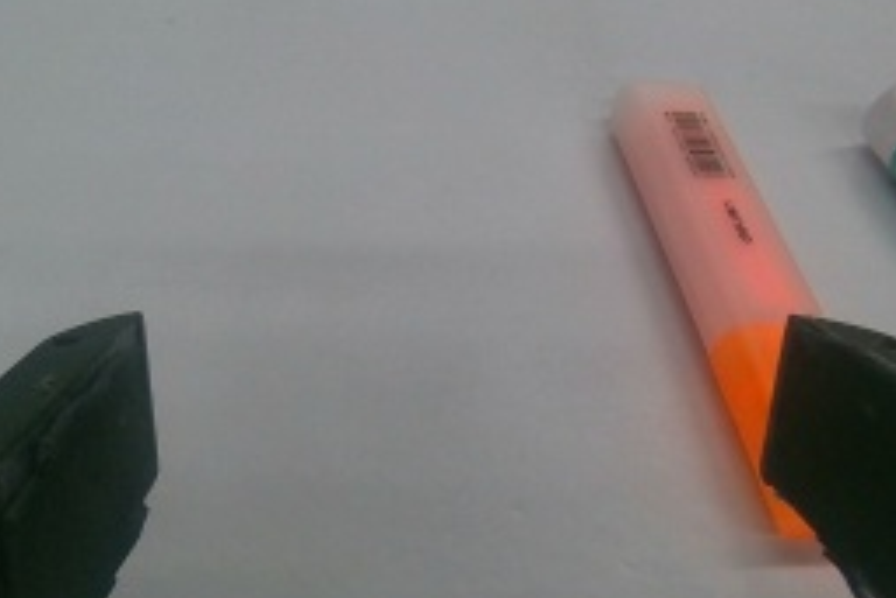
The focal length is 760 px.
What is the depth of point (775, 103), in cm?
21.6
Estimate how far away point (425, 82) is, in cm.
21.0
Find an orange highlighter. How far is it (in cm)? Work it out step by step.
Position in the image: (740, 281)
Edge pixels: (693, 322), (800, 278)
Span in the image = sqrt((800 - 693)^2 + (322 - 278)^2) = 116 px
Actual span: about 2.3 cm
Depth = focal length * actual span / span in the image = 760 * 2.3 / 116 = 15.1 cm
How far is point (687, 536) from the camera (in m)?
0.14
